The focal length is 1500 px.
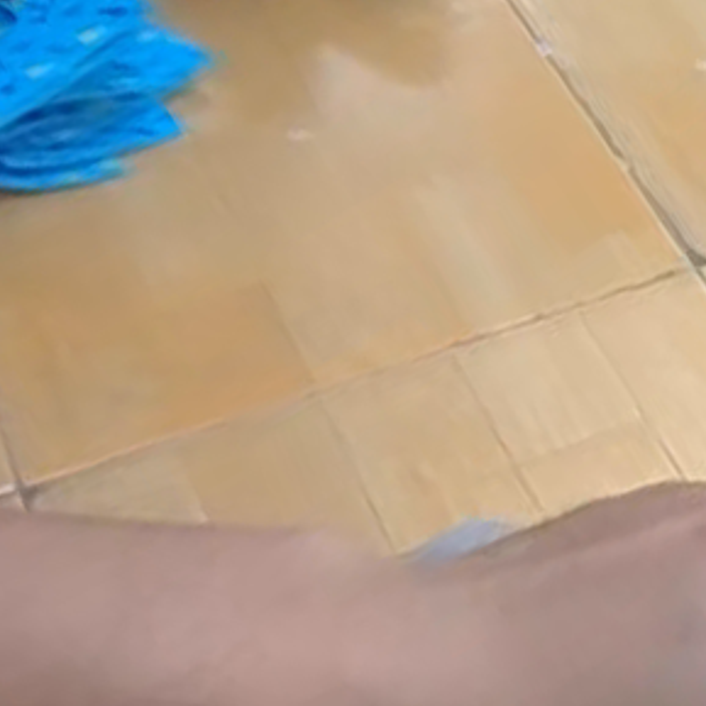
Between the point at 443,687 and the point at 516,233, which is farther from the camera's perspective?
the point at 516,233

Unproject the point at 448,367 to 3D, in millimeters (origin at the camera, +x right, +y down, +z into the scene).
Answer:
(53, 8, 829)

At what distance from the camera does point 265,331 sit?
2.764ft

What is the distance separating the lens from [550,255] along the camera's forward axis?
871 mm

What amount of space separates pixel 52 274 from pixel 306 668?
0.599 metres

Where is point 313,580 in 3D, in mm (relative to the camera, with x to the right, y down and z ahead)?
(-7, 43, 285)

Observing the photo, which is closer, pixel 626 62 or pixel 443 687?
pixel 443 687

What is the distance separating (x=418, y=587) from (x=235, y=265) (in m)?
0.597

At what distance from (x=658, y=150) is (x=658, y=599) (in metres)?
0.697

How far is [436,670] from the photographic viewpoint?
268 mm

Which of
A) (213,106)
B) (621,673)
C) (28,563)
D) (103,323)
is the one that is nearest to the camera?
(621,673)

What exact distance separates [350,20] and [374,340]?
0.265m

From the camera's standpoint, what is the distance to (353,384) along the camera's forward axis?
0.816 meters

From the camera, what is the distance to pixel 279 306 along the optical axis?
2.796 feet

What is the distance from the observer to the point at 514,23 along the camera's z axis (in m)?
0.985

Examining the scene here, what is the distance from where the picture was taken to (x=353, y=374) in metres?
0.816

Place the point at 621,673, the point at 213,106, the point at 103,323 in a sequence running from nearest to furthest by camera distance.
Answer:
the point at 621,673 < the point at 103,323 < the point at 213,106

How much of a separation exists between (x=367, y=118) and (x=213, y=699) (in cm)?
70.8

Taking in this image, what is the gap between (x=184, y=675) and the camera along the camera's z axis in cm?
26.9

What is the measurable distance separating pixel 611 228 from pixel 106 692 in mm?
656

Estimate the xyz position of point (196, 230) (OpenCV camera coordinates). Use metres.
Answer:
(-0.091, -0.071, 0.878)

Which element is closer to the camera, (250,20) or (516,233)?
(516,233)

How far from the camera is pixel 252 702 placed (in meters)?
0.268
